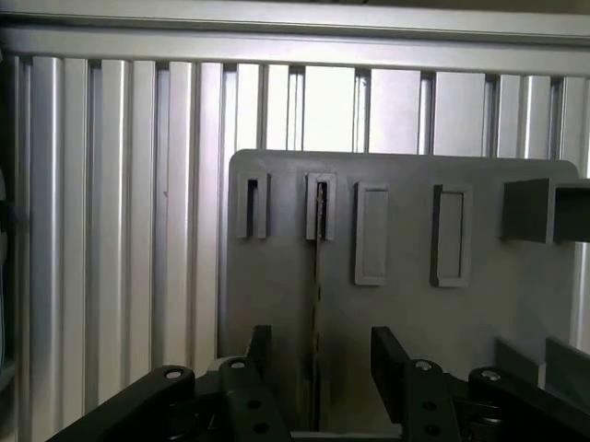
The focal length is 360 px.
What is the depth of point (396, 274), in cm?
21.2
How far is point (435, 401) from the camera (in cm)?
8.4
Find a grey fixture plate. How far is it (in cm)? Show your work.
Position in the image: (502, 289)
Endpoints: (227, 287), (571, 301)
Span in pixels = √((571 - 227)² + (301 - 287)²) = 344 px
True span ≈ 20.7 cm
Distance from the camera = focal length × true span / span in pixels = 360 × 20.7 / 344 = 21.7 cm
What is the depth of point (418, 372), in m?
0.098
